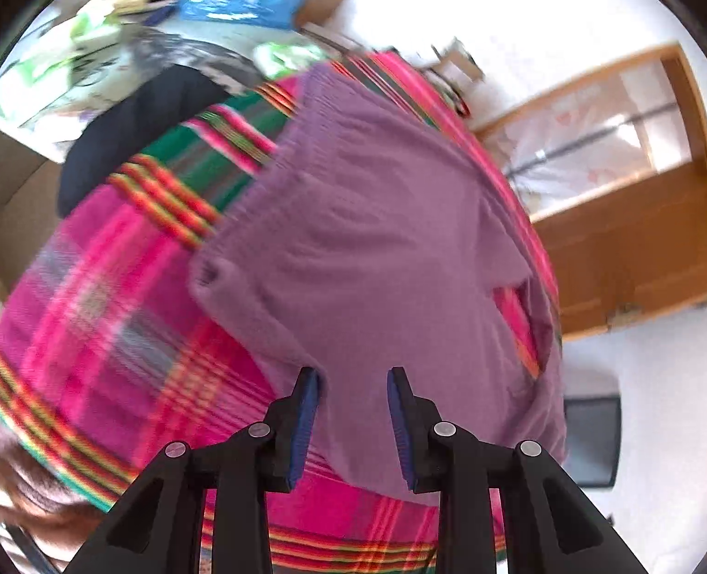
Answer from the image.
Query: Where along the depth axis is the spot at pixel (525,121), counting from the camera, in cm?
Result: around 140.9 cm
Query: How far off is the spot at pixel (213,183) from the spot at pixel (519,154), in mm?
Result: around 2135 mm
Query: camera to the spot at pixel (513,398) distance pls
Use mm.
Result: around 364 mm
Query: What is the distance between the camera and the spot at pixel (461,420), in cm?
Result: around 26.9 cm
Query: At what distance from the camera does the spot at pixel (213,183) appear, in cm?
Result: around 17.8 cm
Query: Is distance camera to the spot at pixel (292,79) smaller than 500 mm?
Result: yes
